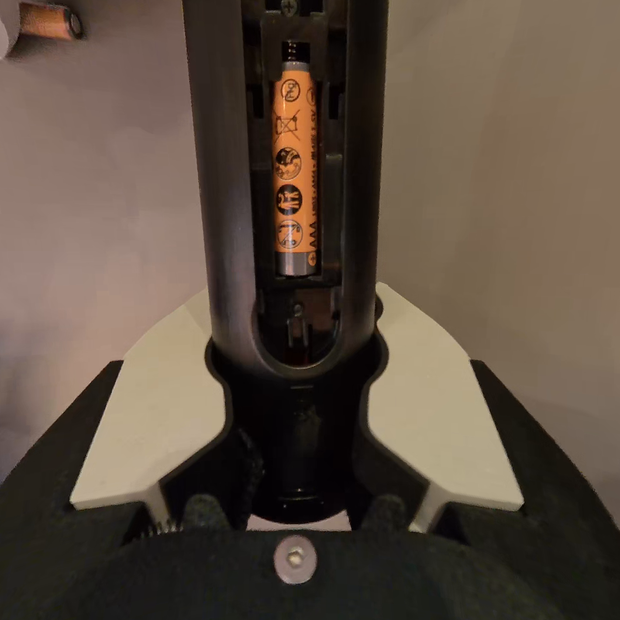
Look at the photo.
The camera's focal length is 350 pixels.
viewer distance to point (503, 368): 194 mm
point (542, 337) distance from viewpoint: 191 mm
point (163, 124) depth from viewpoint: 157 mm
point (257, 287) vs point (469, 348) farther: point (469, 348)
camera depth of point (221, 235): 80 mm
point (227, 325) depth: 85 mm
